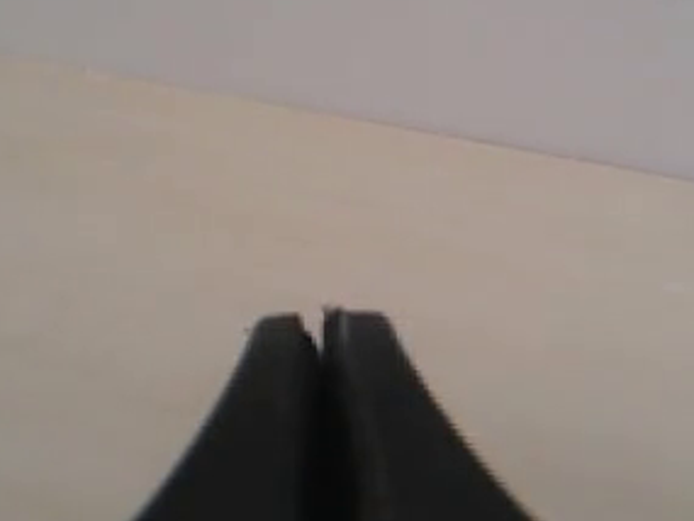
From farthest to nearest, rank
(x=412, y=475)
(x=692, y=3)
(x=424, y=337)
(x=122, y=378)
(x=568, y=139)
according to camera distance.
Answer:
1. (x=568, y=139)
2. (x=692, y=3)
3. (x=424, y=337)
4. (x=122, y=378)
5. (x=412, y=475)

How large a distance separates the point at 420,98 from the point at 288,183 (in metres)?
0.110

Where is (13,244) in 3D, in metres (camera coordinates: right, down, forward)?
(-0.153, -0.007, 0.550)

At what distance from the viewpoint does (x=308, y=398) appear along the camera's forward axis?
0.099m

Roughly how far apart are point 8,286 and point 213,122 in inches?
7.72

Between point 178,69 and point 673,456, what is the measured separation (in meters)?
0.360

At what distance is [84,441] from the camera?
45.2 cm

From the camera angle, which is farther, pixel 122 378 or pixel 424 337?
pixel 424 337

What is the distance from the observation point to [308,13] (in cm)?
67.0

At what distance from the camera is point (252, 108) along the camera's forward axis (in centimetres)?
70.6

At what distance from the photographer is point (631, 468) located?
49.2cm

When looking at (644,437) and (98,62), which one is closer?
(644,437)

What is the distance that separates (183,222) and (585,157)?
25.6 cm

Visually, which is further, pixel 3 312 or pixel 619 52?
pixel 619 52

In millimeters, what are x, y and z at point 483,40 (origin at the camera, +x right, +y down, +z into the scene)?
(77, -124, 670)

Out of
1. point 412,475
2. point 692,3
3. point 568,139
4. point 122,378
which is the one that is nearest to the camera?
point 412,475

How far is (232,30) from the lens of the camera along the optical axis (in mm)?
683

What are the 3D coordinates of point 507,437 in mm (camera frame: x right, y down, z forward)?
(63, 69, 495)

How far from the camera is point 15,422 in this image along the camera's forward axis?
455 mm

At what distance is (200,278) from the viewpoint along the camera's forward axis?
550mm

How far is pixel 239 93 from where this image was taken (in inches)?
27.96

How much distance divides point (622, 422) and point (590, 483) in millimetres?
44

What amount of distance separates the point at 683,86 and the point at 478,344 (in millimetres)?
229
